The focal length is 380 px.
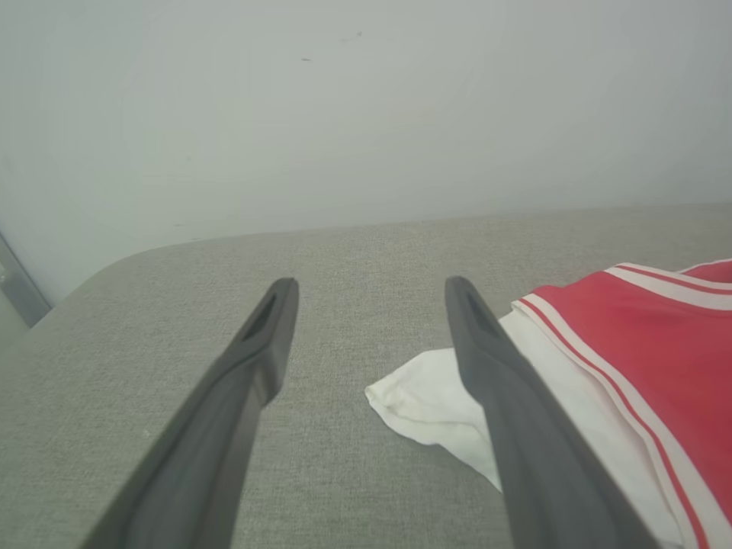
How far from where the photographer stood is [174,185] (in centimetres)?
60.2

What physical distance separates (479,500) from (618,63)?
57.2cm

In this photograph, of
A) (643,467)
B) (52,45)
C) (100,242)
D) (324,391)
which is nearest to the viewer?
(643,467)

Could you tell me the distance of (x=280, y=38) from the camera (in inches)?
18.79

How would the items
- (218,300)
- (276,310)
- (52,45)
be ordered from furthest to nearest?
(52,45)
(218,300)
(276,310)

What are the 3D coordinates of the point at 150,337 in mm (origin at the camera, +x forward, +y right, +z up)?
(296, -167, -49)

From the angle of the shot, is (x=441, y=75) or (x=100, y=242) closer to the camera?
(x=441, y=75)

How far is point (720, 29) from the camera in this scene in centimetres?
43.7

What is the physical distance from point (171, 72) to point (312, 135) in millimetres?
206

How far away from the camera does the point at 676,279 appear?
0.237m

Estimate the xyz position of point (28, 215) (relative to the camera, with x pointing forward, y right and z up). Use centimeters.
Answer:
(64.6, -58.4, 10.2)

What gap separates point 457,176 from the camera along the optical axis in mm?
571

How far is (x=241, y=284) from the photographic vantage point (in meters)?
0.341

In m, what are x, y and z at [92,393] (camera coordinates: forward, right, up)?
(0.256, -0.184, -0.080)

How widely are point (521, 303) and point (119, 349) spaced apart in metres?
0.302

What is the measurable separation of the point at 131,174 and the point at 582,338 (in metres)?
0.657

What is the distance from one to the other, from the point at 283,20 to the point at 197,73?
0.458ft

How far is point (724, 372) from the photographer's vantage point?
0.190m

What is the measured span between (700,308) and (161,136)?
657mm

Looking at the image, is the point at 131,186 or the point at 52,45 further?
the point at 131,186

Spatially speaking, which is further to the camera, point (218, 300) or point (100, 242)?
point (100, 242)

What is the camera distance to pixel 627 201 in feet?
1.902

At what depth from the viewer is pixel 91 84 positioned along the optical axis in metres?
0.519
